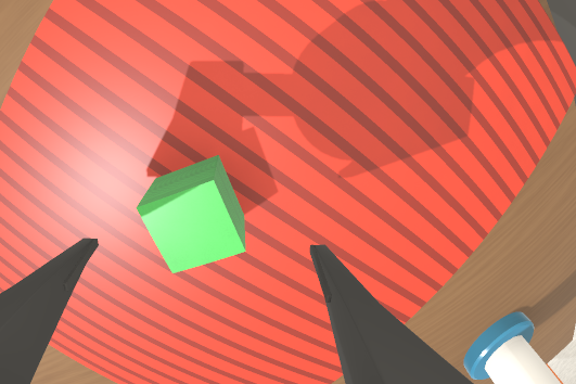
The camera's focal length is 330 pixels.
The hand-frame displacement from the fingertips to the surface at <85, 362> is 5.0 in to the left, 6.7 in down and 1.8 in forward.
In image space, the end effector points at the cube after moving up.
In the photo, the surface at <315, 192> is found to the right of the gripper.
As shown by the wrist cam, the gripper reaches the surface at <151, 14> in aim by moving up.
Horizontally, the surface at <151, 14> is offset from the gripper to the left.
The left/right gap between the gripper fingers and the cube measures 0.1 in to the left.
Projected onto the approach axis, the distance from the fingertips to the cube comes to 0.3 in.
